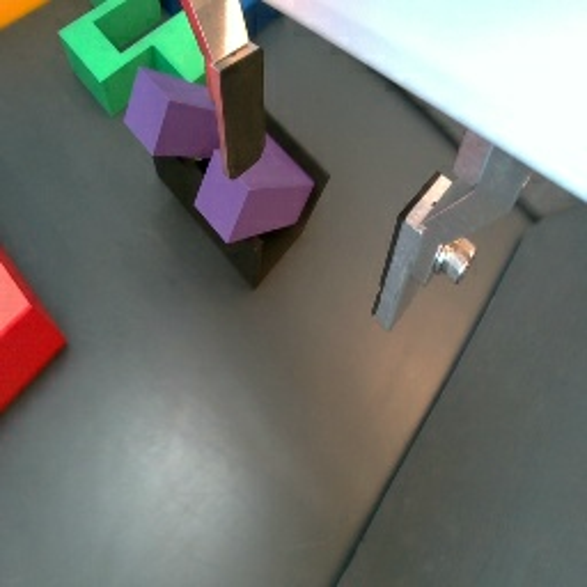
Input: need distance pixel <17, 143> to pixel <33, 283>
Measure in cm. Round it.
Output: 11 centimeters
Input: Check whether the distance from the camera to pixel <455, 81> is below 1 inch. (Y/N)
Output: N
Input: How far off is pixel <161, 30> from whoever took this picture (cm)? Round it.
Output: 33 centimeters
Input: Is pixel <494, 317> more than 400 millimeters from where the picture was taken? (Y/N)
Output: N
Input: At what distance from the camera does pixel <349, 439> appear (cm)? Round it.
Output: 26 centimeters
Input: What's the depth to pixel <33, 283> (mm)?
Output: 270 millimeters
